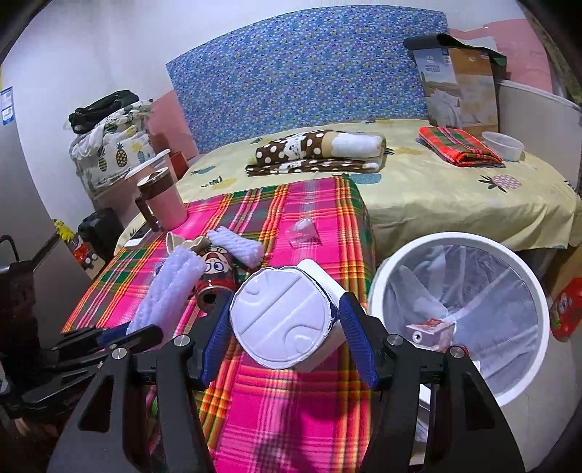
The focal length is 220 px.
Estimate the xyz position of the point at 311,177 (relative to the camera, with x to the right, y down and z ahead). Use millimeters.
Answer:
(89, -209, 703)

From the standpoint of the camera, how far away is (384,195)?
51.3cm

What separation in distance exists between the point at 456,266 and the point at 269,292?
12.07 inches

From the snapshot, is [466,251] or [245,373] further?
[466,251]

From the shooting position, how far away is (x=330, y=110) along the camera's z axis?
1184 mm

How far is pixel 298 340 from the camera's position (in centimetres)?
9.0

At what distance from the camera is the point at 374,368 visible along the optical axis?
0.063m

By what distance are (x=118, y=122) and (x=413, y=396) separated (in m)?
1.357

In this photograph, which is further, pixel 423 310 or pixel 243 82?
pixel 243 82

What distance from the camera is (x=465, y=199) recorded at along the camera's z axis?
16.64 inches

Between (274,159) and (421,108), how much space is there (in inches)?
41.67

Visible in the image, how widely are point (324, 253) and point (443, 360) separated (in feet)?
0.783

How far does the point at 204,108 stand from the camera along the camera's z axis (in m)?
1.289

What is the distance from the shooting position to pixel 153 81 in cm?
110.8

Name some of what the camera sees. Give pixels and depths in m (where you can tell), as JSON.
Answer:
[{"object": "clear plastic scrap", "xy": [304, 233]}, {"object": "bin", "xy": [523, 277]}, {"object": "small carton", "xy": [431, 329], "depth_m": 0.233}, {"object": "white cup", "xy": [287, 317], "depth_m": 0.093}]

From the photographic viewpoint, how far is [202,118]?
1.336 metres

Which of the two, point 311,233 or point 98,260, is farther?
point 98,260

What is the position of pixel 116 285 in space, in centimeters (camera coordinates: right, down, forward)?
(-34.5, 9.1, 35.9)
